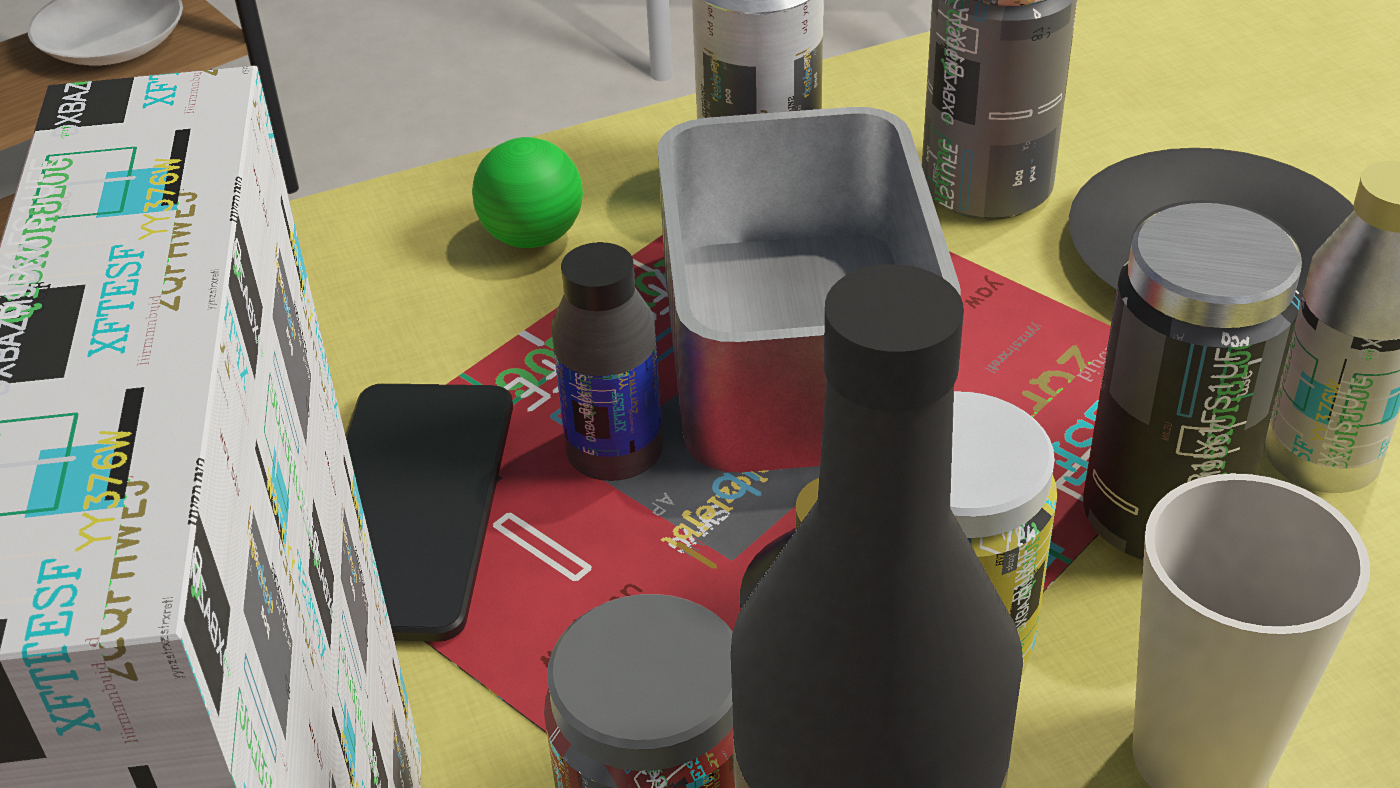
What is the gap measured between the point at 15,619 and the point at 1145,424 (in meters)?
0.461

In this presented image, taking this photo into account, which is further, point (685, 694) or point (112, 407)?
point (685, 694)

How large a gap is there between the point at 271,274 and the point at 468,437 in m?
0.336

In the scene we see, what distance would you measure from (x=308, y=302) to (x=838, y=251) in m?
0.422

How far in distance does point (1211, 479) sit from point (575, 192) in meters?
0.389

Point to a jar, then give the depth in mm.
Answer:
(642,697), 531 mm

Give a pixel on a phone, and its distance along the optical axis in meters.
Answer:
(428, 495), 0.744 meters

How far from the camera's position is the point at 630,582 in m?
0.713

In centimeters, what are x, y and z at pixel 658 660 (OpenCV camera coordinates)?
(-1.3, 8.5, 54.2)

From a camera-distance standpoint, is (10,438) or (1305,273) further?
(1305,273)

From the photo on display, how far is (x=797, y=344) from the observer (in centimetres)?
71.2

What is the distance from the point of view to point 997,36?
2.678ft

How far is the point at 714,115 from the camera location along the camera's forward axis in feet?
2.878

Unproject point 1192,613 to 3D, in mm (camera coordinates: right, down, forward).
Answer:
(158, 71, 549)

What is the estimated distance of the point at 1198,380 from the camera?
635mm

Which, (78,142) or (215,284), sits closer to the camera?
(215,284)

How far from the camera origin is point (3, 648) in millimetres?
304

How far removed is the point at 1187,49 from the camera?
3.327 feet

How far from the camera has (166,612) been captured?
30.9 centimetres
